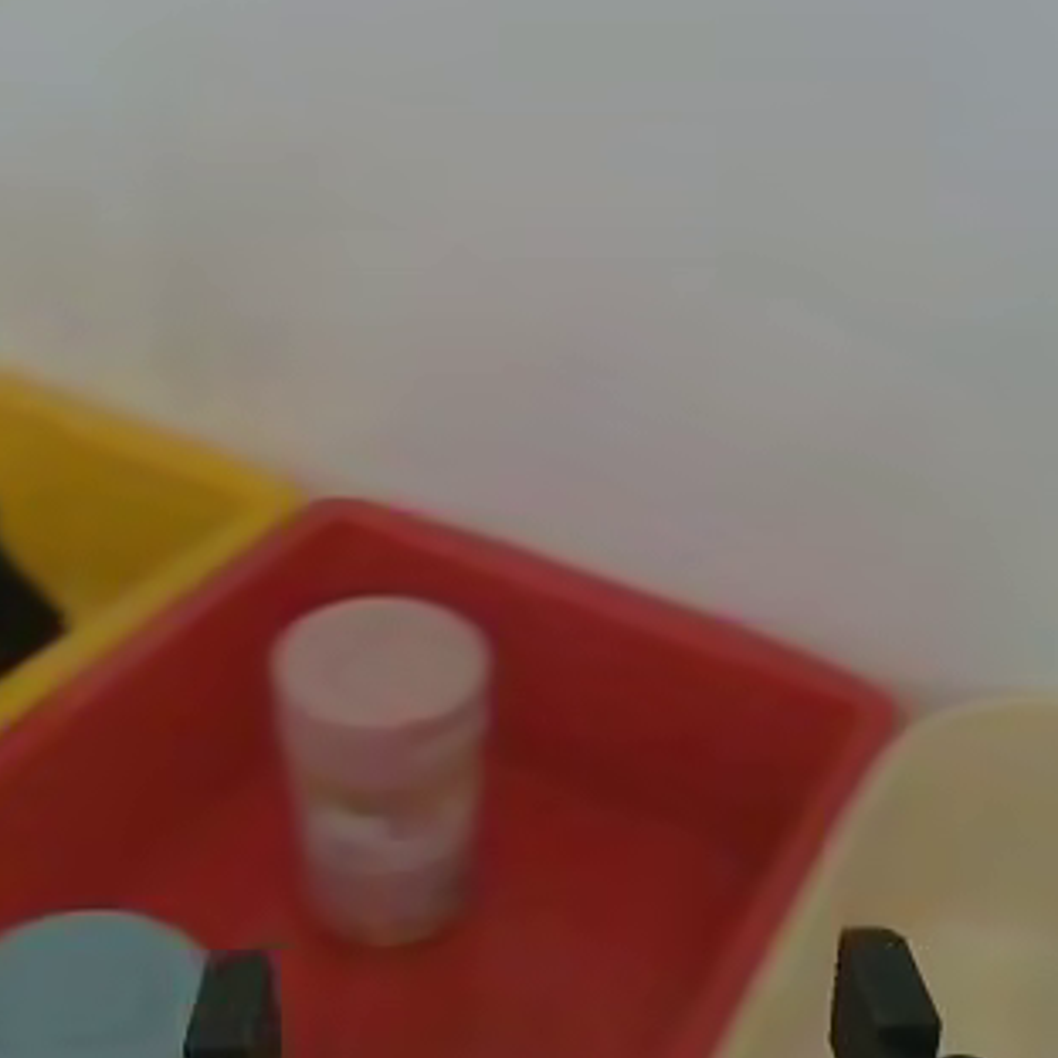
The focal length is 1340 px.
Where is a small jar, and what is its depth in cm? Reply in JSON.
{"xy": [72, 1008], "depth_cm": 23.1}
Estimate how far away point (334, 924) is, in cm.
34.6
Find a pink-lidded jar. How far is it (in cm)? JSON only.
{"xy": [381, 679], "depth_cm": 31.0}
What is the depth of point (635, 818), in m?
0.388
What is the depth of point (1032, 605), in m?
0.329
